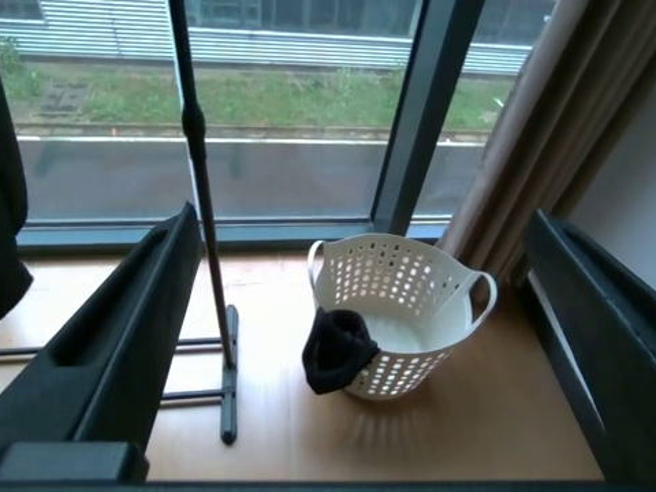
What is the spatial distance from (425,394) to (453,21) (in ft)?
3.132

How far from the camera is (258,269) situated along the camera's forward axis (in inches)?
58.20

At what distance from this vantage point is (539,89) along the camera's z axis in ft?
3.477

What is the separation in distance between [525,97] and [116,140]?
1.106 m

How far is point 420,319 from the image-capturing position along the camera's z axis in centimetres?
133.6

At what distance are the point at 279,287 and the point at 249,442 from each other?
491mm

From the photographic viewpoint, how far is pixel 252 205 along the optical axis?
1.494 meters

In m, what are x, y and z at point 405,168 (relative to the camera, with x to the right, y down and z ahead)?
(0.233, -0.235, 1.340)

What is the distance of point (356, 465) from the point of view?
1.068 m

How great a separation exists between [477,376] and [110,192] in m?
1.238

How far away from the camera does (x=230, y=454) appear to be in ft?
3.511

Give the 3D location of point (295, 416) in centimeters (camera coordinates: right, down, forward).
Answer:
(-8.5, 44.2, 114.1)

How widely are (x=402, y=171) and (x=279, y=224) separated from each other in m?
0.465

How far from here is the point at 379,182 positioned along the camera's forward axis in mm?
1516

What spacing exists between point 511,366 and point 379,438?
1.502ft

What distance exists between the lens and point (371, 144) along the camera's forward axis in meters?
1.396

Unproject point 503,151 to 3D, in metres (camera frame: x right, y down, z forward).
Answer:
(0.480, -0.260, 1.202)

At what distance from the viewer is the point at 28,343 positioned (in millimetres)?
1236
